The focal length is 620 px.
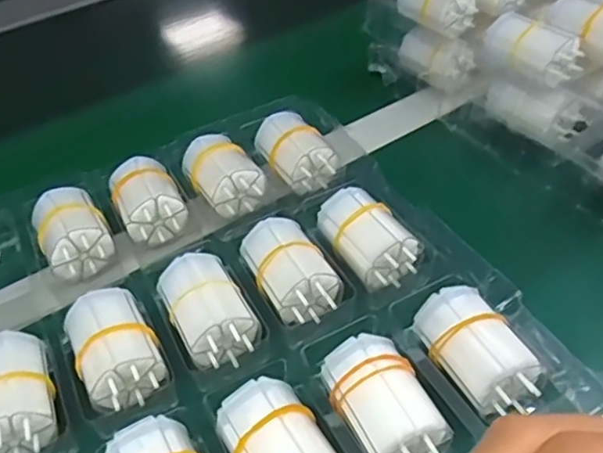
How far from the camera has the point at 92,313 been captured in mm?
321

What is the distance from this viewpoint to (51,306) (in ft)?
1.19

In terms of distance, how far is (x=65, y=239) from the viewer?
1.184 ft

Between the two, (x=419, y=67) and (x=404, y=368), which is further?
(x=419, y=67)

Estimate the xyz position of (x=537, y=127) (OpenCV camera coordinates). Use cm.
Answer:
(15.9, -6.6, 42.0)

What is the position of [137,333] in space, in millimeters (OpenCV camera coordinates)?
(-83, 54, 313)

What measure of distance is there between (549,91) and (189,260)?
265mm

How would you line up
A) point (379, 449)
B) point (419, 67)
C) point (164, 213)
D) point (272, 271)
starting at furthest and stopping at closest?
1. point (419, 67)
2. point (164, 213)
3. point (272, 271)
4. point (379, 449)

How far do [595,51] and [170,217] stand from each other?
1.026 feet

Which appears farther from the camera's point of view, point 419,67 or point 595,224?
point 419,67

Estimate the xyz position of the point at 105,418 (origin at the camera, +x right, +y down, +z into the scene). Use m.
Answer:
(-0.098, 0.095, 0.309)

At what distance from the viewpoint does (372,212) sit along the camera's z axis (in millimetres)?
359

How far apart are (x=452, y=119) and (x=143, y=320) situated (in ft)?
0.90

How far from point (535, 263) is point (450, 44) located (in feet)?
0.61

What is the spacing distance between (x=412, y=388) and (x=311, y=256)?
0.10 metres

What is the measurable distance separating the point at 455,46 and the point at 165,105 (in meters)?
1.82

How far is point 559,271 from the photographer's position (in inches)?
16.16

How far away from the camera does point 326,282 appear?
0.34 metres

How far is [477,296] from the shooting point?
31.4 centimetres

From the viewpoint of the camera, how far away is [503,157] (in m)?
0.44

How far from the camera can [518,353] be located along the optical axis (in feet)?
0.95

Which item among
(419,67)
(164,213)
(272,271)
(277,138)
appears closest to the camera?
(272,271)
